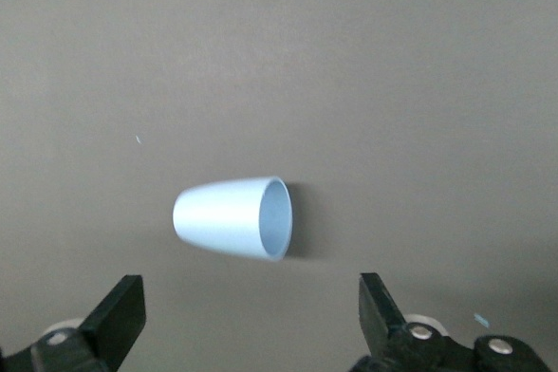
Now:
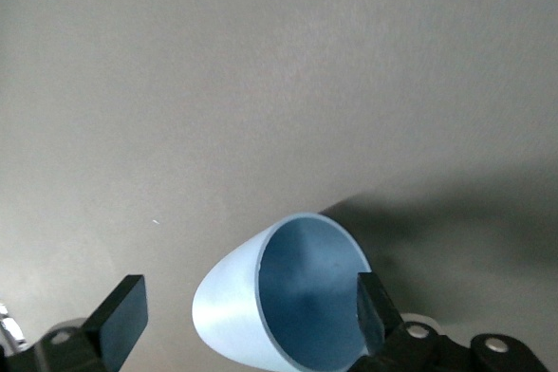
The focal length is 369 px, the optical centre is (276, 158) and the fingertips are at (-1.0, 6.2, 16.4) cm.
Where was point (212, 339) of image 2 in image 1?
[192, 235]
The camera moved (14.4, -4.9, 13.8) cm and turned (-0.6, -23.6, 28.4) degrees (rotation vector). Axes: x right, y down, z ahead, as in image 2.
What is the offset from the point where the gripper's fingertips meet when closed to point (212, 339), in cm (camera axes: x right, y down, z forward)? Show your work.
In image 1: (192, 235)
Lens distortion: small
Without the rotation = (192, 235) rotated by (0.6, 23.6, -28.4) degrees = (387, 225)
Disparity in x = 387 - 212 = 175 px
Pixels from centre = 387 - 276 = 111 px
Depth = (focal length · move right - pixels from centre · move ahead) / disparity = (369 · 14.4 - 111 · 13.8) / 175 = (5313.6 - 1531.8) / 175 = 3781.8 / 175 = 21.6 cm
Right of the camera = (x - centre x) · depth / focal length = (212 - 276) · 21.6 / 369 = -3.7 cm
Down from the camera = (y - centre y) · depth / focal length = (339 - 158) · 21.6 / 369 = 10.6 cm
From the fingertips = (right, down, depth) - fingertips = (-3.7, 10.6, 21.6) - (-1.0, 6.2, 16.4) = (-2.7, 4.4, 5.2) cm
Between the fingers? no
